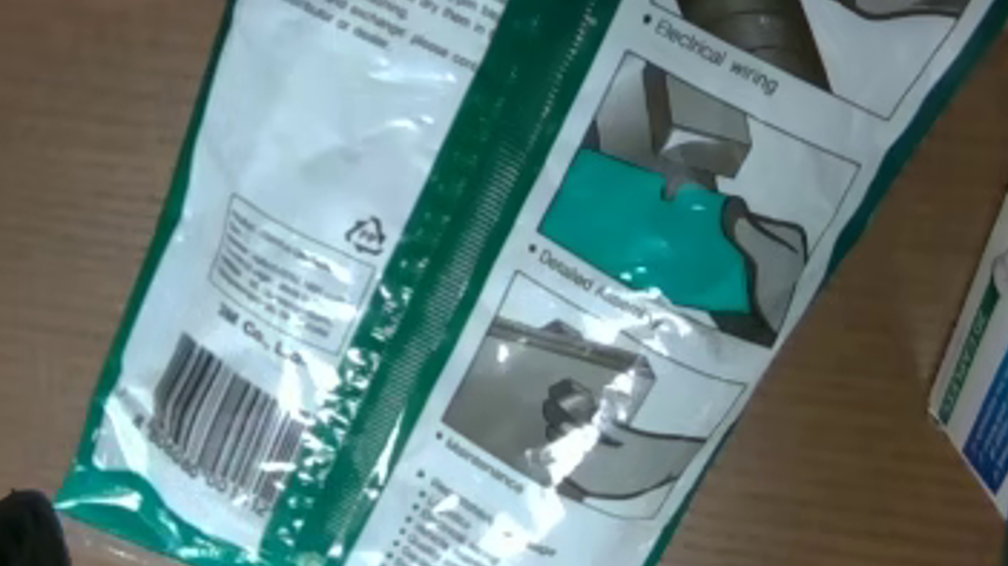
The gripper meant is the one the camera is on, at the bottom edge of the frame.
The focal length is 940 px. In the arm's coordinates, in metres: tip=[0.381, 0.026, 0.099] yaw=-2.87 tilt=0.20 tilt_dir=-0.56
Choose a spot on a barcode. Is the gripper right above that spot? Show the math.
Barcode: at (225, 429)
Spot straight below the gripper: (579, 275)
Gap right in the picture ~ -0.080 m
Gap up in the picture ~ -0.044 m
Picture right, in the arm's axes = (cos(yaw), sin(yaw)) = (cos(-2.87), sin(-2.87)) = (-0.963, -0.268)
Picture up, in the arm's axes = (-sin(yaw), cos(yaw)) = (0.268, -0.963)
Move = gap right * picture right + gap up * picture up = -0.080 * (-0.963, -0.268) + (-0.044) * (0.268, -0.963) = (0.065, 0.064) m
New position = tip + move = (0.381, 0.026) + (0.065, 0.064) = (0.446, 0.090) m
Length of the move = sqrt(0.065**2 + 0.064**2) = 0.091 m
Lined up (within 0.02 m)? 0.091 >= 0.02, so no
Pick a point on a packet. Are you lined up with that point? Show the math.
Packet: at (538, 165)
Spot straight below the gripper: (579, 275)
Gap right in the picture ~ -0.009 m
Gap up in the picture ~ 0.021 m
Picture right, in the arm's axes = (cos(yaw), sin(yaw)) = (cos(-2.87), sin(-2.87)) = (-0.963, -0.268)
Picture up, in the arm's axes = (-sin(yaw), cos(yaw)) = (0.268, -0.963)
Move = gap right * picture right + gap up * picture up = -0.009 * (-0.963, -0.268) + 0.021 * (0.268, -0.963) = (0.014, -0.018) m
New position = tip + move = (0.381, 0.026) + (0.014, -0.018) = (0.395, 0.008) m
Length of the move = sqrt(0.014**2 + (-0.018)**2) = 0.023 m
Lined up (within 0.02 m)? 0.023 >= 0.02, so no
